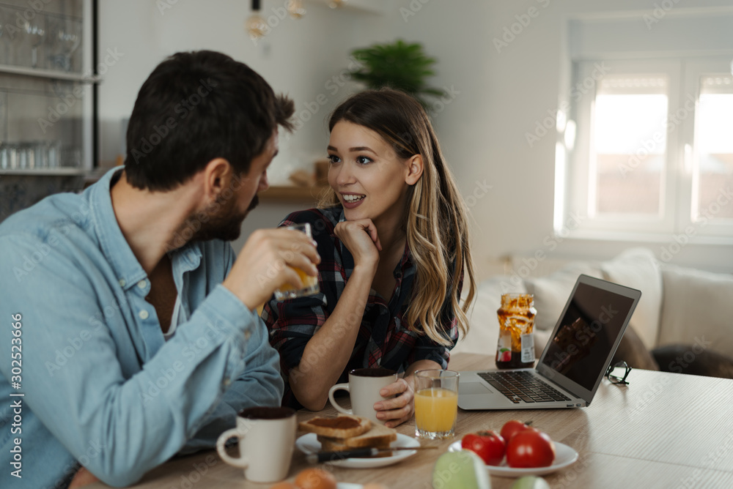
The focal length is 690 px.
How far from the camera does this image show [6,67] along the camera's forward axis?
317 cm

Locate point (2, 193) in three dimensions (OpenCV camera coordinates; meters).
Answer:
(-1.71, -0.24, 3.25)

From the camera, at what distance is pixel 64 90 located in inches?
138

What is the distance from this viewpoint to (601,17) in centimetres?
496

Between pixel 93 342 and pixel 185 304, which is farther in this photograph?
pixel 185 304

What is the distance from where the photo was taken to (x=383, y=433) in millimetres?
1029

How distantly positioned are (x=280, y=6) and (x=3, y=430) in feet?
14.1

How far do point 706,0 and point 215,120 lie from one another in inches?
182

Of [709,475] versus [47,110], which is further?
[47,110]

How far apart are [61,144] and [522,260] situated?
10.6 ft

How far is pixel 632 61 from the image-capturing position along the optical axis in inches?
195

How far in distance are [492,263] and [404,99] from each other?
149 inches

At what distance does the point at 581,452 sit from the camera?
1.10 m

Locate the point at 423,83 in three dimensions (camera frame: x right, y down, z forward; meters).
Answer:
(0.42, -1.20, 5.14)

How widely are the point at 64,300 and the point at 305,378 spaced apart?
1.85 feet

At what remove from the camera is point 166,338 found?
3.61ft

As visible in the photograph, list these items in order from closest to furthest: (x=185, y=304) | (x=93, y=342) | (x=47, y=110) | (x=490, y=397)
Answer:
(x=93, y=342)
(x=185, y=304)
(x=490, y=397)
(x=47, y=110)

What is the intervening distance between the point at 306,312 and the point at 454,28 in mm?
4422

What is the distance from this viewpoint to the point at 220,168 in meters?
1.03

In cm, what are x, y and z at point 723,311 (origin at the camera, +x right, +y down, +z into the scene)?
(191, 36, 370)

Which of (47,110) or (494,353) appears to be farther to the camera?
(47,110)

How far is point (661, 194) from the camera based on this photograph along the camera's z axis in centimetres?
498

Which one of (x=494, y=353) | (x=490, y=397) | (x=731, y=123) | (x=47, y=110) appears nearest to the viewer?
(x=490, y=397)
